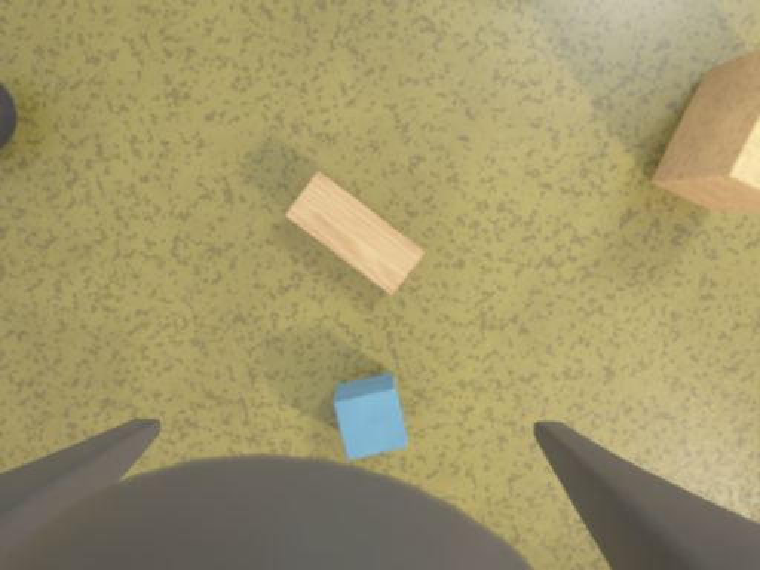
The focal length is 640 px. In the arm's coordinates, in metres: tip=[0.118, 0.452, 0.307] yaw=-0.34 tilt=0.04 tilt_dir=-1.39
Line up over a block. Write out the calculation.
Block: pixel (355, 233)
Where the gripper would land: (365, 286)
Error right in the picture: about -0.006 m
Error up in the picture: about 0.035 m
Picture right, in the arm's axes = (cos(yaw), sin(yaw)) = (cos(-0.34), sin(-0.34)) = (0.943, -0.333)
Picture up, in the arm's axes = (-sin(yaw), cos(yaw)) = (0.333, 0.943)
Move = error right * picture right + error up * picture up = -0.006 * (0.943, -0.333) + 0.035 * (0.333, 0.943) = (0.006, 0.035) m
Target = tip + move = (0.118, 0.452) + (0.006, 0.035) = (0.124, 0.487) m
Distance to move = sqrt(0.006^2 + 0.035^2) = 0.036 m
Lined up before moving (within 0.02 m)? 0.036 >= 0.02, so no
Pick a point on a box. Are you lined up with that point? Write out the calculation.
Box: pixel (719, 141)
Where the gripper would land: (365, 286)
Error right in the picture: about 0.194 m
Error up in the picture: about 0.089 m
Picture right, in the arm's axes = (cos(yaw), sin(yaw)) = (cos(-0.34), sin(-0.34)) = (0.943, -0.333)
Picture up, in the arm's axes = (-sin(yaw), cos(yaw)) = (0.333, 0.943)
Move = error right * picture right + error up * picture up = 0.194 * (0.943, -0.333) + 0.089 * (0.333, 0.943) = (0.213, 0.019) m
Target = tip + move = (0.118, 0.452) + (0.213, 0.019) = (0.331, 0.471) m
Distance to move = sqrt(0.213^2 + 0.019^2) = 0.214 m
Lined up (within 0.02 m)? 0.214 >= 0.02, so no
